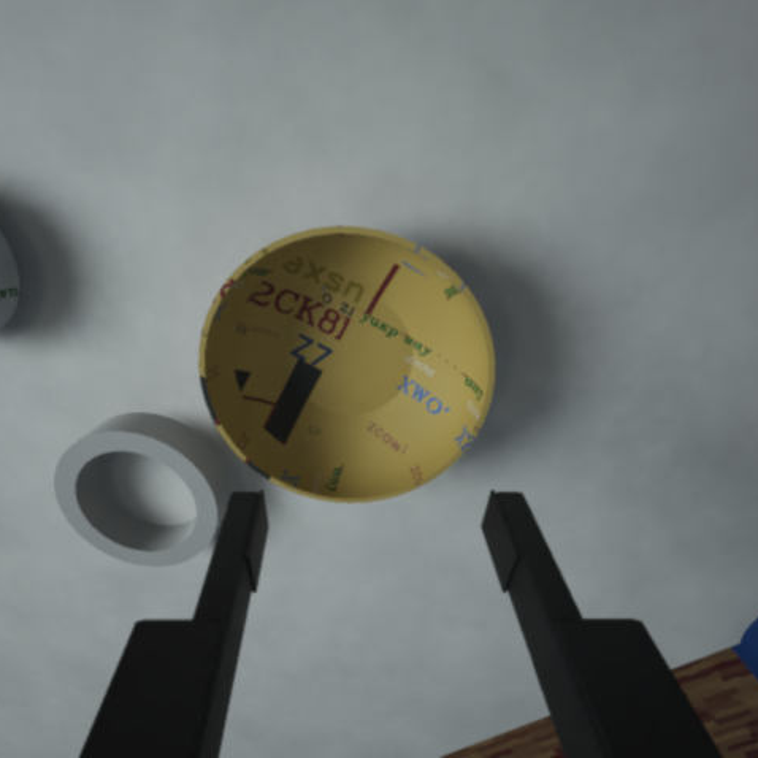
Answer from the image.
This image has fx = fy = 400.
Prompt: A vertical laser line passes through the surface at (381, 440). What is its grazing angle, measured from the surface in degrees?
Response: 56

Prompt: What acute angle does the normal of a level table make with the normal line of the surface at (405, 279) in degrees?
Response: 36

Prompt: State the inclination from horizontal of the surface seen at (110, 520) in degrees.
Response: 90

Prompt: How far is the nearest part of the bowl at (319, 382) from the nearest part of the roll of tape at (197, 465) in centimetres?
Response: 4.0

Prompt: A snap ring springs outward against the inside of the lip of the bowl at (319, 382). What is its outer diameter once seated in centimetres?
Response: 13.3

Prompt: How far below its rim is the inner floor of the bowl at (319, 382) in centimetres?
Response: 3.7

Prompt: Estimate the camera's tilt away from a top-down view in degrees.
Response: 22

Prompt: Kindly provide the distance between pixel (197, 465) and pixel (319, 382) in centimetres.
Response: 8.7

